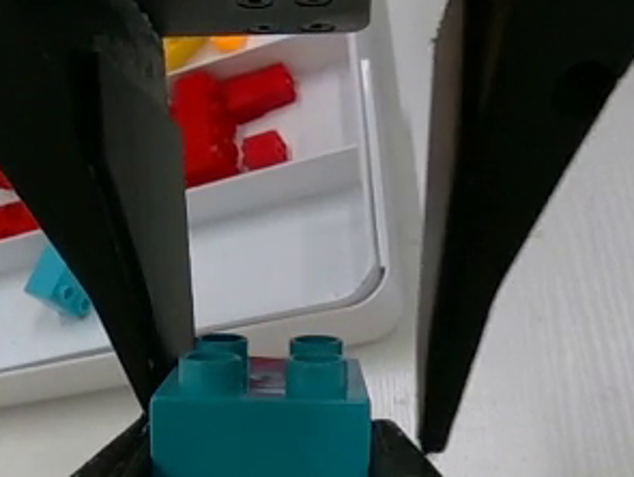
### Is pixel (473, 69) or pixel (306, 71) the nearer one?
Pixel (473, 69) is the nearer one.

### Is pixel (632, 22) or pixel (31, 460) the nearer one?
Pixel (632, 22) is the nearer one.

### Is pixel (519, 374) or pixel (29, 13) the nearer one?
Pixel (29, 13) is the nearer one.

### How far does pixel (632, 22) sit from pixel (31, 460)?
Straight line: 0.424 m.

